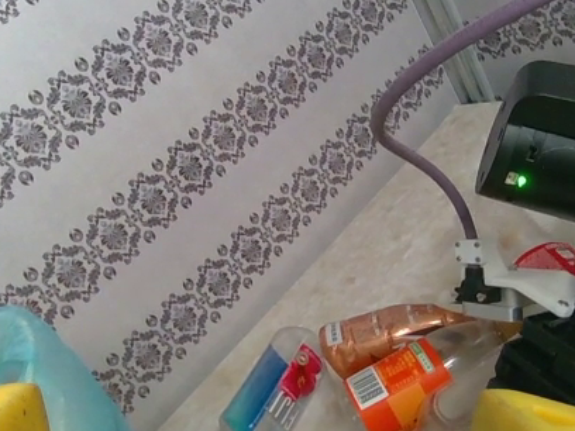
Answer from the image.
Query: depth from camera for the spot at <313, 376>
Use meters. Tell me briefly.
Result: Maybe 0.530m.
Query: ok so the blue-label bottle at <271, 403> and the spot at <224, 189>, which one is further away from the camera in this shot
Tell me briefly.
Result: Looks like the spot at <224, 189>.
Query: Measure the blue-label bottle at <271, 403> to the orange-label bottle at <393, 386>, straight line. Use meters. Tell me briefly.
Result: Around 0.129m, point to point.
